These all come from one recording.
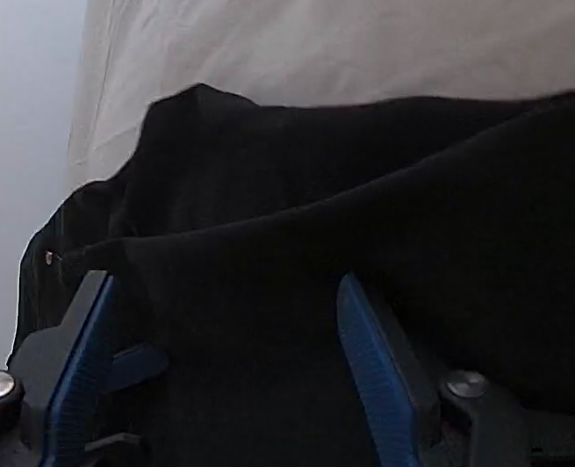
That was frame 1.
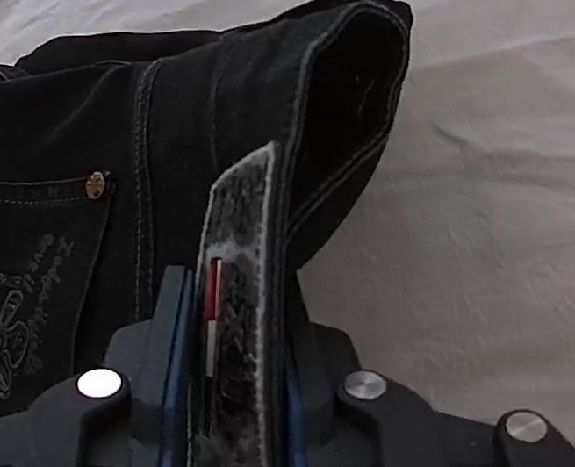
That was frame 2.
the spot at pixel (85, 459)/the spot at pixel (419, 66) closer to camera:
The spot at pixel (85, 459)
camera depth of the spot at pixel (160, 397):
79 millimetres
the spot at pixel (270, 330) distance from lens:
90 millimetres
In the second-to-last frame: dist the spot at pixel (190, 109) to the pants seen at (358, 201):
112 millimetres
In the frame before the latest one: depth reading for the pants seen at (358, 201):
120 millimetres
